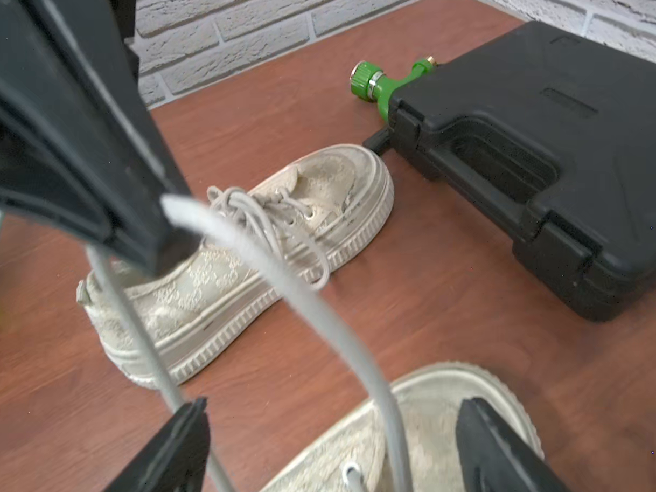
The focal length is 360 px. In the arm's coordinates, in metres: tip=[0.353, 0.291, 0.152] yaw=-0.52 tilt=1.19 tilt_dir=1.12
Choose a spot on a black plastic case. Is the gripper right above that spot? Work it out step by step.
Black plastic case: at (609, 157)
Where the gripper would land: (370, 480)
Error right in the picture ≈ 0.166 m
Error up in the picture ≈ 0.161 m
Picture right, in the arm's axes = (cos(yaw), sin(yaw)) = (cos(-0.52), sin(-0.52)) = (0.868, -0.497)
Picture up, in the arm's axes = (-sin(yaw), cos(yaw)) = (0.497, 0.868)
Move = error right · picture right + error up · picture up = 0.166 · (0.868, -0.497) + 0.161 · (0.497, 0.868) = (0.224, 0.057) m
Target = tip + move = (0.353, 0.291) + (0.224, 0.057) = (0.577, 0.348) m
Length of the move = √(0.224² + 0.057²) = 0.231 m
Lined up (within 0.02 m)? 0.231 ≥ 0.02, so no
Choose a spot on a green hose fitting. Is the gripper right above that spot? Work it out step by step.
Green hose fitting: at (372, 85)
Where the gripper would land: (370, 480)
Error right in the picture ≈ 0.018 m
Error up in the picture ≈ 0.358 m
Picture right, in the arm's axes = (cos(yaw), sin(yaw)) = (cos(-0.52), sin(-0.52)) = (0.868, -0.497)
Picture up, in the arm's axes = (-sin(yaw), cos(yaw)) = (0.497, 0.868)
Move = error right · picture right + error up · picture up = 0.018 · (0.868, -0.497) + 0.358 · (0.497, 0.868) = (0.194, 0.302) m
Target = tip + move = (0.353, 0.291) + (0.194, 0.302) = (0.547, 0.593) m
Length of the move = √(0.194² + 0.302²) = 0.359 m
Lined up (within 0.02 m)? 0.359 ≥ 0.02, so no
